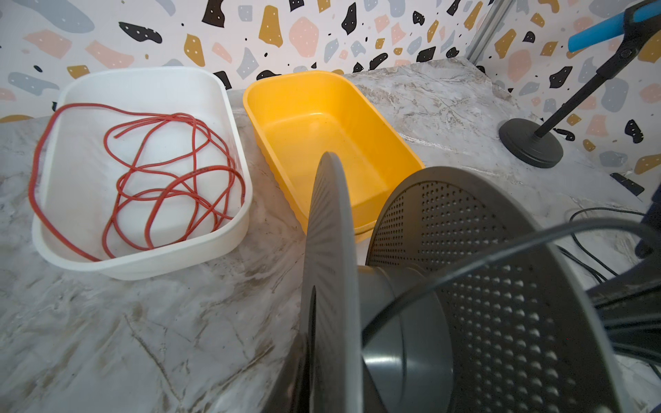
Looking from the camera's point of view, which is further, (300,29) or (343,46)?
(343,46)

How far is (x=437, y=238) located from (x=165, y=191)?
0.277 metres

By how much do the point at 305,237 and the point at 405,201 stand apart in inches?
5.64

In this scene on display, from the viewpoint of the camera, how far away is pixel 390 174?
321mm

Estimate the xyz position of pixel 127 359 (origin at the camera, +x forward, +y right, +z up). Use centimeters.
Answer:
(19.8, -17.0, -11.3)

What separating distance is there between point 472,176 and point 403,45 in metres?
0.534

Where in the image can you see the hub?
[411,321]

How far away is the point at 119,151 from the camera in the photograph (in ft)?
0.941

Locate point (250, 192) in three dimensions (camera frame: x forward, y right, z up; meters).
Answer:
(0.220, -0.072, 0.022)

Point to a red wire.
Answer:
[160, 172]

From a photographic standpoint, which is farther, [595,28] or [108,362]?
[595,28]

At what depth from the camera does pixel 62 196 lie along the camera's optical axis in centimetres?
20.5

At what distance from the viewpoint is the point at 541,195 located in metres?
0.385

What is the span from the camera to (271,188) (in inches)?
12.02

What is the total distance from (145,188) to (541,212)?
557 millimetres

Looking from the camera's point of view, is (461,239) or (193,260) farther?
(193,260)

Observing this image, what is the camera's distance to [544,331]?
8.6 centimetres

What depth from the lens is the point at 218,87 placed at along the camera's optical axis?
296mm

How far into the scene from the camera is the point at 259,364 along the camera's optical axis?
0.211 m
